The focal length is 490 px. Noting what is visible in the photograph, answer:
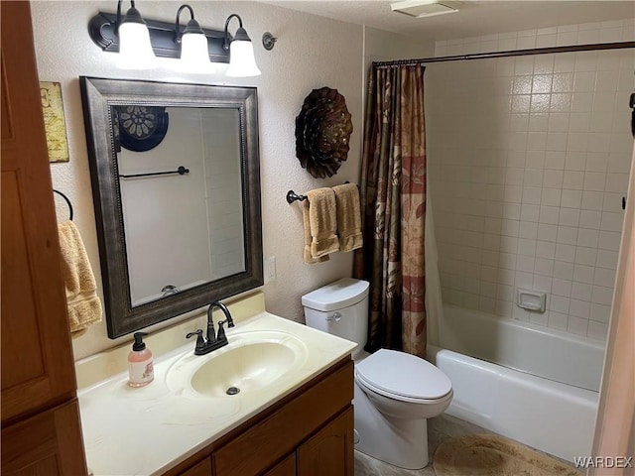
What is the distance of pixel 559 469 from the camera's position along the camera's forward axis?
90.0 inches

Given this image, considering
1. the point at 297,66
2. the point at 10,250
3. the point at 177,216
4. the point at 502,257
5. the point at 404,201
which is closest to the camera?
the point at 10,250

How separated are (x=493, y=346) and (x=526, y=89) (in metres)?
1.64

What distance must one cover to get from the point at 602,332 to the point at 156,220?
2610 millimetres

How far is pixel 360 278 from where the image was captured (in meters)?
2.80

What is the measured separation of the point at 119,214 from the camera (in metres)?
1.62

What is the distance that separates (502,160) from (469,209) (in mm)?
388

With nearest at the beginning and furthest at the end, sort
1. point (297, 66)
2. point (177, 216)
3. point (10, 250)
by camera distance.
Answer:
1. point (10, 250)
2. point (177, 216)
3. point (297, 66)

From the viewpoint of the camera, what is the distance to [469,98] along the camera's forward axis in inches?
123

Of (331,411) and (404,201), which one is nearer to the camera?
(331,411)

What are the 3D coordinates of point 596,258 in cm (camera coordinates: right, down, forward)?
(161, 12, 283)

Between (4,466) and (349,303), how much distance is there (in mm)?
1643

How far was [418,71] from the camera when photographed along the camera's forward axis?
2.48 m

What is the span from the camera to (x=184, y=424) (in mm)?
1422

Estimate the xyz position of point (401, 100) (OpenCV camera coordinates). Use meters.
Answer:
(0.43, -0.71, 2.53)

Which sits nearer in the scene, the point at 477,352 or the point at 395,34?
the point at 395,34

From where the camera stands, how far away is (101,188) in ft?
5.09

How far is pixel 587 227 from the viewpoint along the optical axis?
9.29 ft

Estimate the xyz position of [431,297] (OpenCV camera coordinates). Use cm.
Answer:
(69, 36, 297)

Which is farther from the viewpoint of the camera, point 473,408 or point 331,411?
point 473,408

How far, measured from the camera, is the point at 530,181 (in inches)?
118

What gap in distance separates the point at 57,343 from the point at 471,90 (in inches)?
112

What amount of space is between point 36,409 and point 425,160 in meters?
2.09
